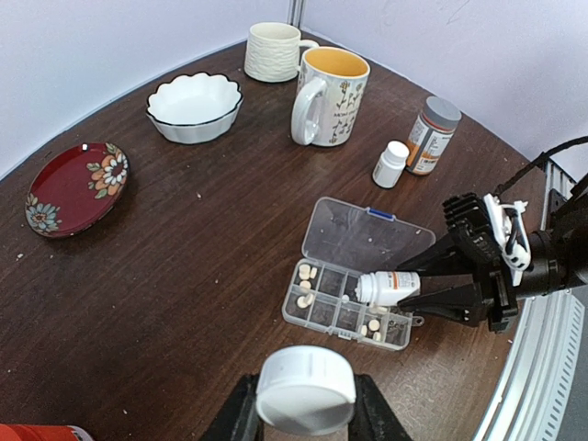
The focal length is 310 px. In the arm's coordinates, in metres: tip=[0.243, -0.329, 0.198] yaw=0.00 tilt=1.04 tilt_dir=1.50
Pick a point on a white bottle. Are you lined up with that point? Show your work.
White bottle: at (389, 169)
Where the gripper would land if lowered straight down: (305, 390)
Offset right in the picture ≈ 0.124 m
Offset up in the picture ≈ 0.268 m
Picture right, in the arm's axes = (cos(yaw), sin(yaw)) = (cos(0.00), sin(0.00)) = (1.000, 0.000)
Picture up, in the arm's axes = (-sin(yaw), cos(yaw)) = (0.000, 1.000)
Move = offset right · picture right + offset up · picture up = 0.124 · (1.000, 0.000) + 0.268 · (0.000, 1.000) = (0.124, 0.268) m
Goal = tip + move = (0.243, -0.329) + (0.124, 0.268) = (0.367, -0.061) m
Length of the move = √(0.124² + 0.268²) = 0.295 m
Lined up (within 0.02 m)? 0.295 ≥ 0.02, so no
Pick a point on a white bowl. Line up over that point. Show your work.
White bowl: at (193, 109)
Where the gripper would land if lowered straight down: (305, 390)
Offset right in the picture ≈ -0.152 m
Offset up in the picture ≈ 0.384 m
Picture right, in the arm's axes = (cos(yaw), sin(yaw)) = (cos(0.00), sin(0.00)) = (1.000, 0.000)
Picture up, in the arm's axes = (-sin(yaw), cos(yaw)) = (0.000, 1.000)
Move = offset right · picture right + offset up · picture up = -0.152 · (1.000, 0.000) + 0.384 · (0.000, 1.000) = (-0.152, 0.384) m
Goal = tip + move = (0.243, -0.329) + (-0.152, 0.384) = (0.091, 0.055) m
Length of the move = √((-0.152)² + 0.384²) = 0.413 m
Lined up to begin with (within 0.02 m)? 0.413 ≥ 0.02, so no
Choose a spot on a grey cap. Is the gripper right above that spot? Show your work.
Grey cap: at (439, 110)
Where the gripper would land if lowered straight down: (305, 390)
Offset right in the picture ≈ 0.178 m
Offset up in the picture ≈ 0.311 m
Picture right, in the arm's axes = (cos(yaw), sin(yaw)) = (cos(0.00), sin(0.00)) = (1.000, 0.000)
Picture up, in the arm's axes = (-sin(yaw), cos(yaw)) = (0.000, 1.000)
Move = offset right · picture right + offset up · picture up = 0.178 · (1.000, 0.000) + 0.311 · (0.000, 1.000) = (0.178, 0.311) m
Goal = tip + move = (0.243, -0.329) + (0.178, 0.311) = (0.421, -0.018) m
Length of the move = √(0.178² + 0.311²) = 0.358 m
Lined up (within 0.02 m)? 0.358 ≥ 0.02, so no
